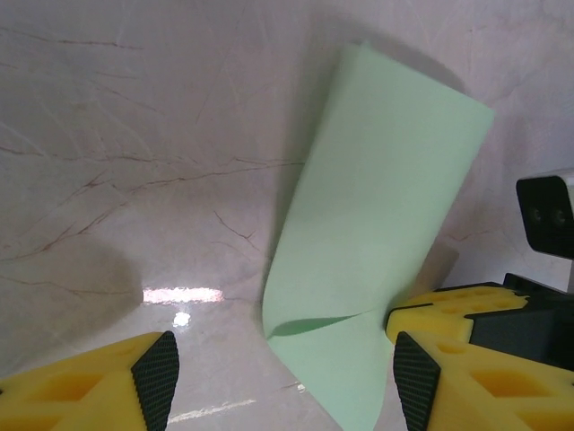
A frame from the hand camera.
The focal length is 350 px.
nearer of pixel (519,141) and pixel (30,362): Pixel (30,362).
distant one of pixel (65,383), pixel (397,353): Pixel (397,353).
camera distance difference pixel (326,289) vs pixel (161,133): 6 cm.
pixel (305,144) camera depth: 12 cm.
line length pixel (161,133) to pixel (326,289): 9 cm.
